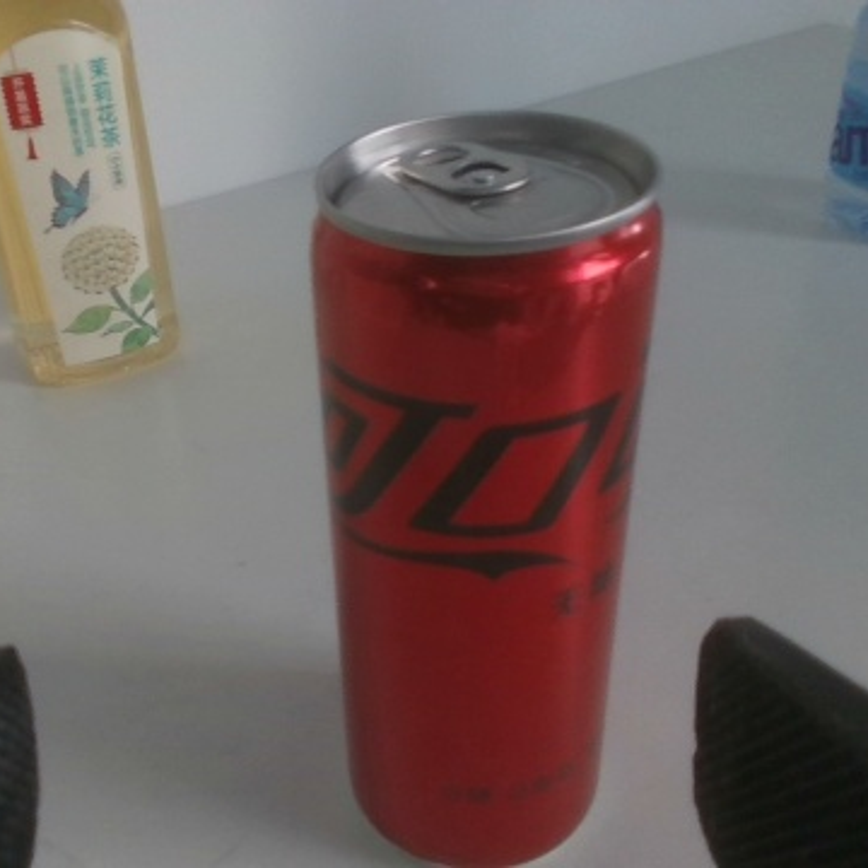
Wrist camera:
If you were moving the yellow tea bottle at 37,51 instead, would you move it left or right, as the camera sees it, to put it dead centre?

Right.

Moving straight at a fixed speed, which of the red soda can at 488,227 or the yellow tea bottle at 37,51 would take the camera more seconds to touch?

The yellow tea bottle.

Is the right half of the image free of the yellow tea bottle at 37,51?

Yes.

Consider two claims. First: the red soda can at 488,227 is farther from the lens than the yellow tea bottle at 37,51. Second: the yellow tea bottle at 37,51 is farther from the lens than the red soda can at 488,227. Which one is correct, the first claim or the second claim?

The second claim.

